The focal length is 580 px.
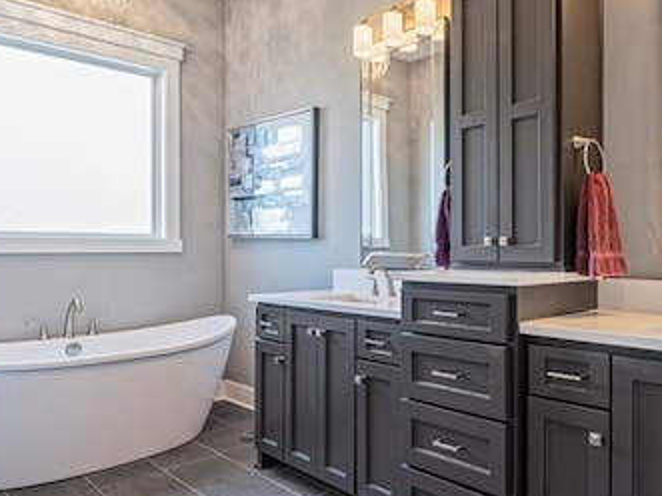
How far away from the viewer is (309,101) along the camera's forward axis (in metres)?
3.75

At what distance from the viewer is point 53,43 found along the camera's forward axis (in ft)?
12.8

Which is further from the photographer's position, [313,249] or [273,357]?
[313,249]

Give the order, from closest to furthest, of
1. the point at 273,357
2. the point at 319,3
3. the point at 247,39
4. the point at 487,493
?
the point at 487,493 → the point at 273,357 → the point at 319,3 → the point at 247,39

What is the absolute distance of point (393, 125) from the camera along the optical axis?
10.2 ft

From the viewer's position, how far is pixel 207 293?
4.54 m

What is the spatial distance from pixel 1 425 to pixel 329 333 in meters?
1.59

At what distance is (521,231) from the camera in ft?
6.90

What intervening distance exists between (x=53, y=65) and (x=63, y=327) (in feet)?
5.49

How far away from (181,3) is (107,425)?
2.95 m

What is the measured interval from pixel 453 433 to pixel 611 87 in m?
1.45

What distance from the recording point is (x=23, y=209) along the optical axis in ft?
12.8

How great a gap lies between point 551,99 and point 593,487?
4.27 feet

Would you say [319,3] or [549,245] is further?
[319,3]

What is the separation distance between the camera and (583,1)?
6.70ft

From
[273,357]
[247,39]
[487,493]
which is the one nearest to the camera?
[487,493]

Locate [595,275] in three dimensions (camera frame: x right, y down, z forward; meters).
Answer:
(0.93, 0.09, 1.90)

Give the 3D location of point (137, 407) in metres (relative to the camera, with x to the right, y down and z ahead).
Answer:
(-0.99, 0.84, 3.25)

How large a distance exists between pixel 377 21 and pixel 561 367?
226cm

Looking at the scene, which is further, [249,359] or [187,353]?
[249,359]

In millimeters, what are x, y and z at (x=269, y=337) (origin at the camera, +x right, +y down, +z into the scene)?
(-295, 455, 3045)

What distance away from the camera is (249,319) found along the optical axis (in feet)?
14.3

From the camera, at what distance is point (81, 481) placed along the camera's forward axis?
122 inches
